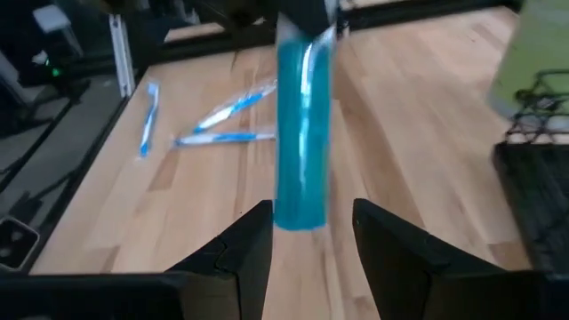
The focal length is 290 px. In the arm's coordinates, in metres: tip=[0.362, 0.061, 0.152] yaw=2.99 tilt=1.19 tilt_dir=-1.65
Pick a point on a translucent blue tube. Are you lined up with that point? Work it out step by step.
Translucent blue tube: pixel (305, 54)
Spot straight below the gripper: (318, 208)
Error right in the image ≈ 0.004 m
Error up in the image ≈ 0.033 m
Image right, in the arm's axes = (cos(yaw), sin(yaw)) = (cos(2.99), sin(2.99)) = (-0.989, 0.151)
Image up, in the arm's axes = (-sin(yaw), cos(yaw)) = (-0.151, -0.989)
Move = error right * image right + error up * image up = 0.004 * (-0.989, 0.151) + 0.033 * (-0.151, -0.989) = (-0.009, -0.032) m
New position = tip + move = (0.362, 0.061) + (-0.009, -0.032) = (0.353, 0.029) m
Distance to move = sqrt((-0.009)^2 + (-0.032)^2) = 0.033 m
Lined up (within 0.02 m)? 0.033 >= 0.02, so no
